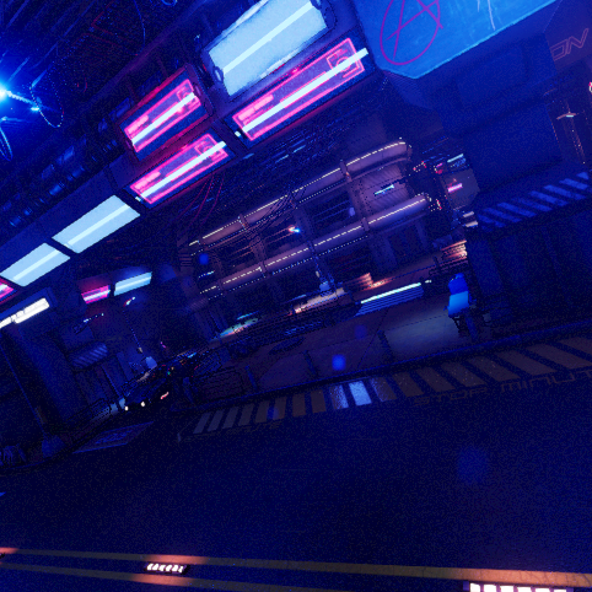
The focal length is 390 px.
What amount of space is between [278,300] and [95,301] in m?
15.8

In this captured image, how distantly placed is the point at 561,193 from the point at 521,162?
143 cm

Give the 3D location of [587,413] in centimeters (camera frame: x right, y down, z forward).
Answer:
(537, 220, 780)

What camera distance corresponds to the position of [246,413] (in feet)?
47.3

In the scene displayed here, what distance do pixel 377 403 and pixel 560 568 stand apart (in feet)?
20.4

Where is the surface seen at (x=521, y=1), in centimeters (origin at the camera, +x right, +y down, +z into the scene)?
(475, -627, 901)

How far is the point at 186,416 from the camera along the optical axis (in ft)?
54.8

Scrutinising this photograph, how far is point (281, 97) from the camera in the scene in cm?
1197

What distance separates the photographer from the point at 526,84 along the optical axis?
11.8 meters

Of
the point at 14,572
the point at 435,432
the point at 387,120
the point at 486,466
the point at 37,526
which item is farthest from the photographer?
the point at 387,120

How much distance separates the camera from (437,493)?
7.12 m

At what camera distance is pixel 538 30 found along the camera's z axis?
424 inches

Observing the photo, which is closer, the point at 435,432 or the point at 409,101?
the point at 435,432

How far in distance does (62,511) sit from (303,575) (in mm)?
9966

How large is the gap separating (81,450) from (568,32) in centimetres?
4267

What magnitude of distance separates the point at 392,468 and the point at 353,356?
727 centimetres

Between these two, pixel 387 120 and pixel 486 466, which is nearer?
pixel 486 466

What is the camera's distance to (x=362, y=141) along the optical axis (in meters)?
31.1

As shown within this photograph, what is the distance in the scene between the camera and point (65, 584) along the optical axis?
27.3 feet

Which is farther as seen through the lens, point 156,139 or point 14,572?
point 156,139

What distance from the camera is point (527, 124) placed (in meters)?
12.2

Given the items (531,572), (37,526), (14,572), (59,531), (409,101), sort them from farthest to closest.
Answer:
(409,101)
(37,526)
(59,531)
(14,572)
(531,572)

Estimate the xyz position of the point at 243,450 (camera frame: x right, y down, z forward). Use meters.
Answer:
(-1.60, 4.61, 11.54)
